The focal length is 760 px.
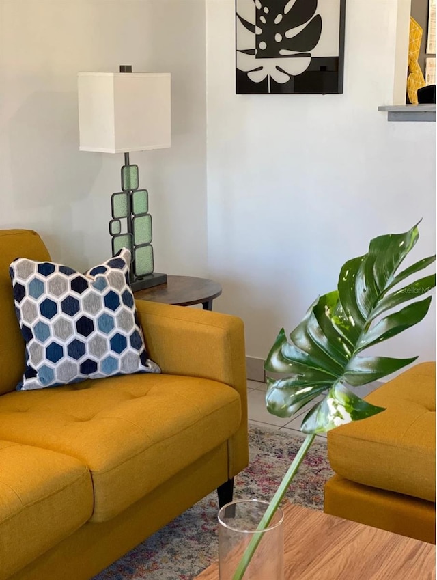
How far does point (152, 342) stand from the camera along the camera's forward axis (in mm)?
2416

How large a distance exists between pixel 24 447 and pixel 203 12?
7.81ft

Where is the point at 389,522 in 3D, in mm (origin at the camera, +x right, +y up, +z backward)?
(443, -601, -1968)

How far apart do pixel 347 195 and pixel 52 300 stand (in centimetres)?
152

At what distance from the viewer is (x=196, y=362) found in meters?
2.33

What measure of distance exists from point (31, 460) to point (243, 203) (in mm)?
2046

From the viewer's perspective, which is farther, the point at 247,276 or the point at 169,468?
the point at 247,276

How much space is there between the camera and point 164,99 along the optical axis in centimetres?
279

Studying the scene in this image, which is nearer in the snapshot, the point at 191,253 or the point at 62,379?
the point at 62,379

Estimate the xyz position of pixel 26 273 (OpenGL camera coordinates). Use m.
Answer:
(-0.56, 0.05, -2.24)

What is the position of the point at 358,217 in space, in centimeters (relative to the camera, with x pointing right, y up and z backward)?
(59, 31, -323)

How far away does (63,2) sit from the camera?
2787mm

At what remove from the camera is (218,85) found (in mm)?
3523

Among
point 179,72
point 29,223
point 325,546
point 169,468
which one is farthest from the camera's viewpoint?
point 179,72

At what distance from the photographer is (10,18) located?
8.52 feet

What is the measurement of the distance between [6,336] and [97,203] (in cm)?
95

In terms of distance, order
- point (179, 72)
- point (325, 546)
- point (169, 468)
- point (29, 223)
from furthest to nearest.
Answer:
point (179, 72)
point (29, 223)
point (169, 468)
point (325, 546)

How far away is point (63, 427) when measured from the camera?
1.94 metres

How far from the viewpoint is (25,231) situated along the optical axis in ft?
8.30

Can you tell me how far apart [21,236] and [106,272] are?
1.16ft

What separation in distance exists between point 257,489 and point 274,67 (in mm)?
1808

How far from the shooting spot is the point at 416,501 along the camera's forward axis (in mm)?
1956
